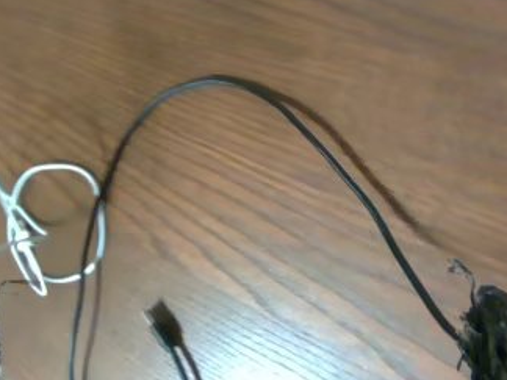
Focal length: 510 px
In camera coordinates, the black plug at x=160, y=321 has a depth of 375 millimeters.
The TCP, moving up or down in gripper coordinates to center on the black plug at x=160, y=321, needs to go 192 millimeters down.
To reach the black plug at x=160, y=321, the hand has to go left.
